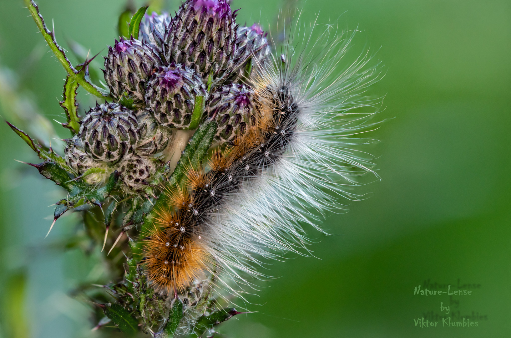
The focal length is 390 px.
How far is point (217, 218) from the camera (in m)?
0.095
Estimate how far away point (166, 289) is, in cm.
9.0
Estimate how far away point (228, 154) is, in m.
0.093
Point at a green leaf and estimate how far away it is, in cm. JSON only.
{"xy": [182, 167], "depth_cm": 8.2}
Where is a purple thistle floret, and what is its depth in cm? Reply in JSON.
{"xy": [129, 68], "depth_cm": 8.3}
